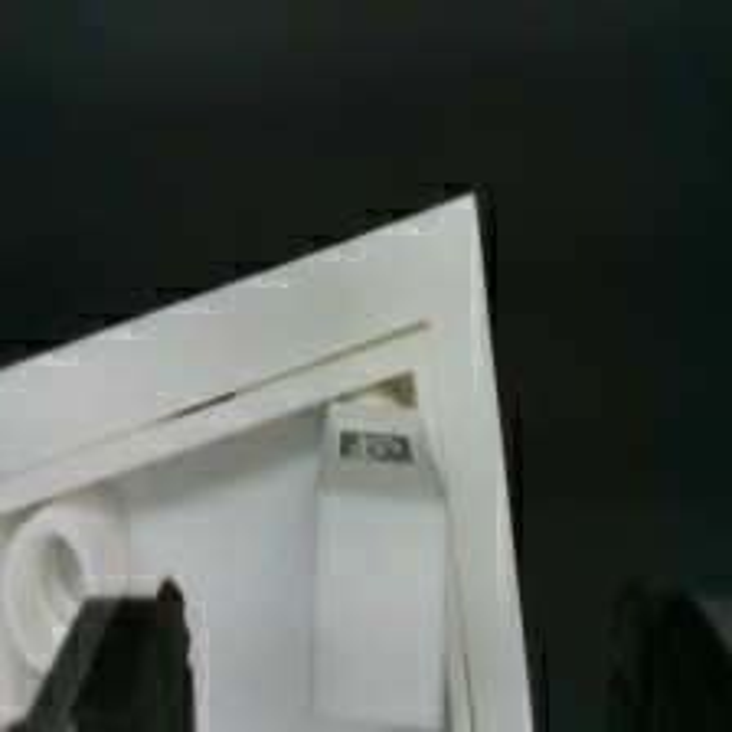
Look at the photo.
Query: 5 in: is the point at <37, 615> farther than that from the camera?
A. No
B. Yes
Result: B
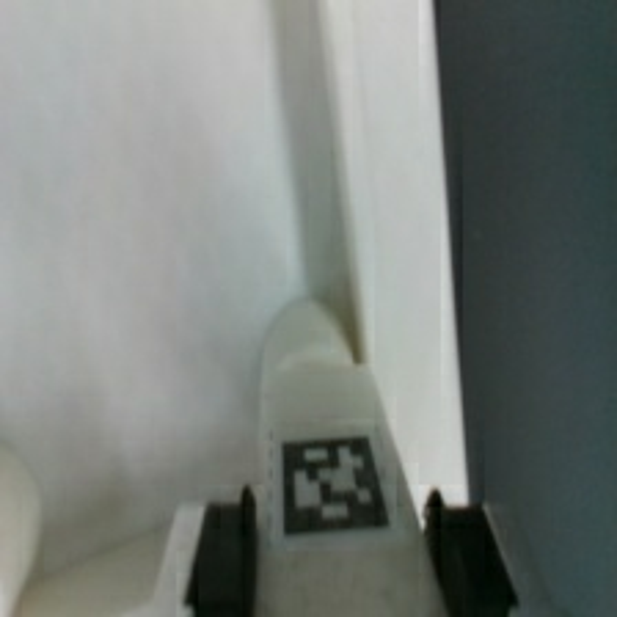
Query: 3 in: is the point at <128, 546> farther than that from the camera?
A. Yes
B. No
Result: A
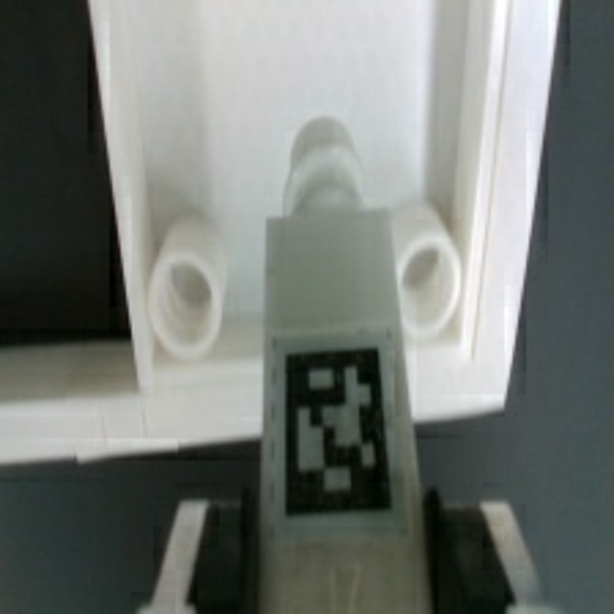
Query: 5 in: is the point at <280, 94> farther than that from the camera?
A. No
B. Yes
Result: B
